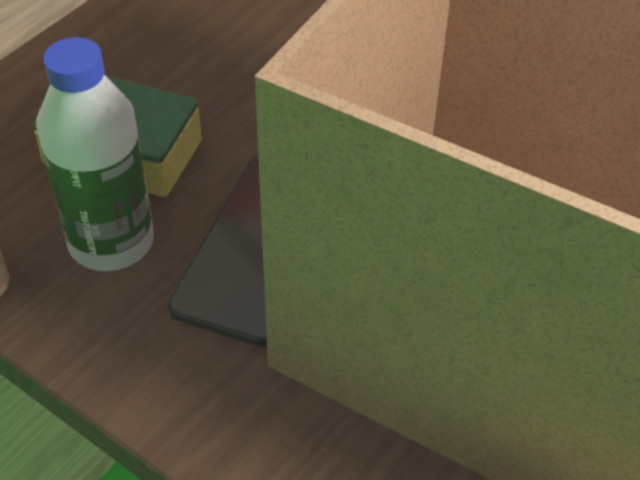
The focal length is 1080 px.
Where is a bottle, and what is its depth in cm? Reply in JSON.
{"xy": [93, 159], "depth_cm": 59.5}
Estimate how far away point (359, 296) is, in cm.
52.7
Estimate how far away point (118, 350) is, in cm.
63.0
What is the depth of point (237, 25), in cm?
82.6
